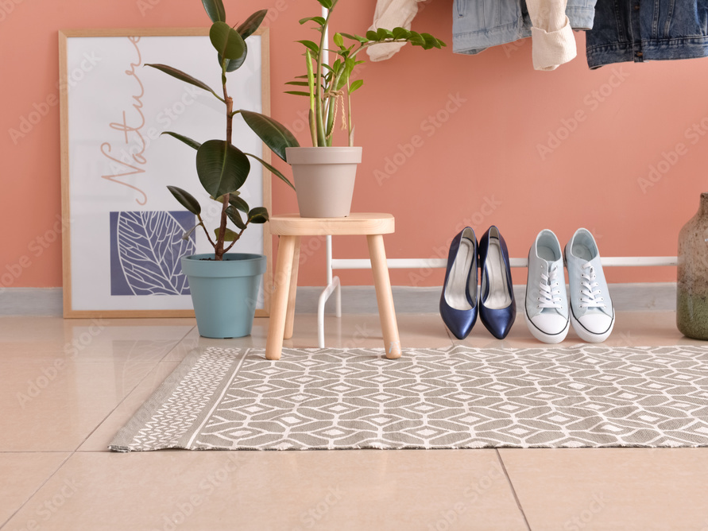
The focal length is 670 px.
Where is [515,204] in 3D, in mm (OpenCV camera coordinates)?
(545, -205, 2255)

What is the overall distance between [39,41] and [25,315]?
0.92 m

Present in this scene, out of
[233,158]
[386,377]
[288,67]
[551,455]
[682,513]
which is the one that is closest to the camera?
[682,513]

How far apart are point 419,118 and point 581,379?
43.5 inches

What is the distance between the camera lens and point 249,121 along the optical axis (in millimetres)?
1796

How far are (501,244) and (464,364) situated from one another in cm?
53

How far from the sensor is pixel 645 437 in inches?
44.1

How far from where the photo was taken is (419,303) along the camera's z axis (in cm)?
228

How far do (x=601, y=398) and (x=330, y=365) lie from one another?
61 cm

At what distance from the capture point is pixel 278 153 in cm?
177

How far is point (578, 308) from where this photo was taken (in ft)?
6.09

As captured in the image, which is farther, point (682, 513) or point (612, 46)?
point (612, 46)

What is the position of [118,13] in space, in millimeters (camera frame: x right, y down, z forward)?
(-779, -836, 2234)

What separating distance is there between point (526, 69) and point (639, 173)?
0.51m

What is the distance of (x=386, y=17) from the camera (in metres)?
2.02

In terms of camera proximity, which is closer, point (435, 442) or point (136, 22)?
point (435, 442)

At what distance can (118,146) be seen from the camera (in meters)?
2.25

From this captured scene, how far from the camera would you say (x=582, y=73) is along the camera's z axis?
2.20 meters

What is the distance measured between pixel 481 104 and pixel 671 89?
2.05ft

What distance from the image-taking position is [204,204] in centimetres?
225

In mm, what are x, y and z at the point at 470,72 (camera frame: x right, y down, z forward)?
(386, -637, 2211)

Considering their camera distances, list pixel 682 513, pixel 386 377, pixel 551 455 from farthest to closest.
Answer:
pixel 386 377 > pixel 551 455 > pixel 682 513

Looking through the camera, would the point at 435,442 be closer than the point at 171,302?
Yes
